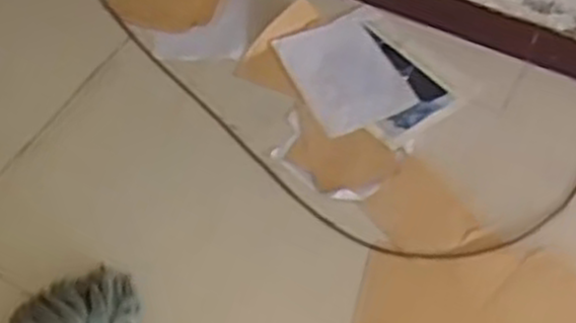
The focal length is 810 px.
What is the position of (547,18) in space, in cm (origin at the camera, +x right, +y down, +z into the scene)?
(53.9, -29.8, 169.6)

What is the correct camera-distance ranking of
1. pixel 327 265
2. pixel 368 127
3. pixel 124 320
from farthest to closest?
pixel 368 127, pixel 327 265, pixel 124 320

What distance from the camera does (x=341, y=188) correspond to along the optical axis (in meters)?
1.59

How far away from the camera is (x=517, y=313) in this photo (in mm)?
1429

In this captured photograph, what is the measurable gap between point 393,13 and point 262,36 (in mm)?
314

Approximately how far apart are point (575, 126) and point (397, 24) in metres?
0.45

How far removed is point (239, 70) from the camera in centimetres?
177.8

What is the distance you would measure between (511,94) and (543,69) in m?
0.11

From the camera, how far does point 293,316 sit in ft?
4.70

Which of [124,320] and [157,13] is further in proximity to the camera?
[157,13]

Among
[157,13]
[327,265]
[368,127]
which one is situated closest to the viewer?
[327,265]

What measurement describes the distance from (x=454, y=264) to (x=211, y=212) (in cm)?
46.7

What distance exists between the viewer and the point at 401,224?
155.2 centimetres

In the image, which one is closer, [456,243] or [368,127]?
[456,243]

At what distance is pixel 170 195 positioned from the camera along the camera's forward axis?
1.54 metres

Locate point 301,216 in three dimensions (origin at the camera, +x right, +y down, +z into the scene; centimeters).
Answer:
(2.6, 10.6, 155.5)

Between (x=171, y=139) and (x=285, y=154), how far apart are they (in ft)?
0.76

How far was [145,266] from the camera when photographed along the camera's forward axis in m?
1.47

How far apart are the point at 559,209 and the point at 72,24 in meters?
1.14

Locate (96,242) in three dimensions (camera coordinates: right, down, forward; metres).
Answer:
(-0.355, 0.151, 1.490)

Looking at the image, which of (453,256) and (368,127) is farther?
(368,127)

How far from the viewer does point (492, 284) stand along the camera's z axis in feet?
4.83

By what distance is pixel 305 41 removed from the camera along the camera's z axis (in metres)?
1.81
